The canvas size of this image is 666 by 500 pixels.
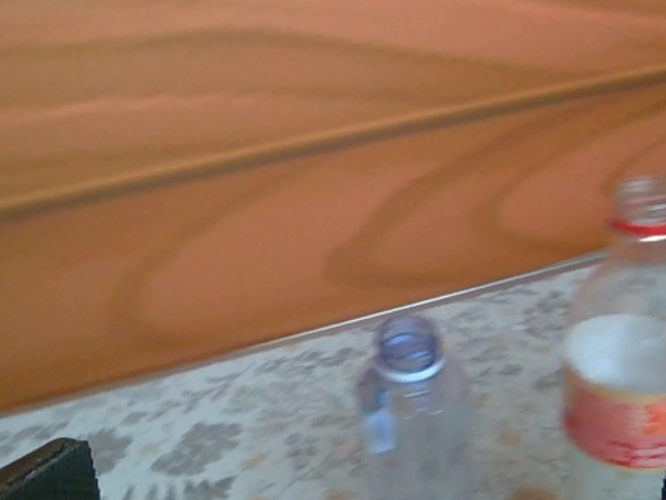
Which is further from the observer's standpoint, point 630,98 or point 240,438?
point 630,98

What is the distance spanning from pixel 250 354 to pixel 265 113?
0.24m

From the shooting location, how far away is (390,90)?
57.6 centimetres

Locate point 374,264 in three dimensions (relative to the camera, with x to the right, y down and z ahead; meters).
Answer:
(0.045, 0.016, 0.647)

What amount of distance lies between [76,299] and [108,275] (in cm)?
4.0

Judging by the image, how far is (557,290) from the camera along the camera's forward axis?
2.018 feet

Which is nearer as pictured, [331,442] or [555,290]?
[331,442]

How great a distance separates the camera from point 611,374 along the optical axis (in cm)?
24.6

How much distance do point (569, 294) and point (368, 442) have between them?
0.39 metres

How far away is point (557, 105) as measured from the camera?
0.62 metres

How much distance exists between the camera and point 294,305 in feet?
2.11

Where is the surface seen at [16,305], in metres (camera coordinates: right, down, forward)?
(-0.300, 0.053, 0.577)

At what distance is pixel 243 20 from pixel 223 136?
103mm

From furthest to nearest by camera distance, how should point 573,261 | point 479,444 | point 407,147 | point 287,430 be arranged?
point 573,261 → point 407,147 → point 287,430 → point 479,444

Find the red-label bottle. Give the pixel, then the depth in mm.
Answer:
[637, 386], 241 mm

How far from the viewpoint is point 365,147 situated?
594 millimetres

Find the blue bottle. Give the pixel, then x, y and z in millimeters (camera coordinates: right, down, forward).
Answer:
[413, 462], at (39, 102, 280)

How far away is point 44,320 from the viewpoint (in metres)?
0.59

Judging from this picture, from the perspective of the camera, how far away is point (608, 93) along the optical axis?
0.63 m
